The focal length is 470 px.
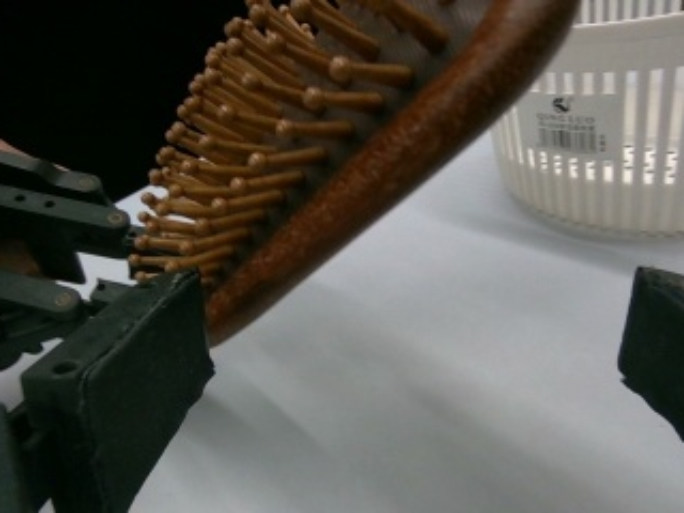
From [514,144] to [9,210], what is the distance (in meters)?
0.222

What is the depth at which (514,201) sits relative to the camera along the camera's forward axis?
268 millimetres

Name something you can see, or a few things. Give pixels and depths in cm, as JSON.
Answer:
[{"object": "basket", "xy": [667, 137], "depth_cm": 17.5}]

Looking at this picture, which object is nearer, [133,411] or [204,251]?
[133,411]

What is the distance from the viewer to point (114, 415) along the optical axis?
2.55 inches

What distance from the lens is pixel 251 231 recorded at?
112 millimetres

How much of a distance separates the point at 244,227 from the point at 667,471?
14.2 cm

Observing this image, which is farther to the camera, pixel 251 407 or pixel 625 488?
pixel 251 407

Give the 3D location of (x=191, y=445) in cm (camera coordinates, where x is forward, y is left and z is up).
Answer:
(20.0, 6.3, -8.0)

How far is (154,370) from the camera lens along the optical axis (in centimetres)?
7.4

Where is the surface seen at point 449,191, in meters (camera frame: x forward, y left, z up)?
(0.299, -0.071, 0.042)

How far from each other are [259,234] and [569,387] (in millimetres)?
128

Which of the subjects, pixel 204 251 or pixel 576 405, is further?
pixel 576 405

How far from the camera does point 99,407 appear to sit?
6.2cm

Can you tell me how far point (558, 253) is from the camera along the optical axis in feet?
0.728

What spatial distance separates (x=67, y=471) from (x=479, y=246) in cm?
21.5

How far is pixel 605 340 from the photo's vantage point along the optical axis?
0.175 m

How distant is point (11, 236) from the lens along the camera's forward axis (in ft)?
0.604
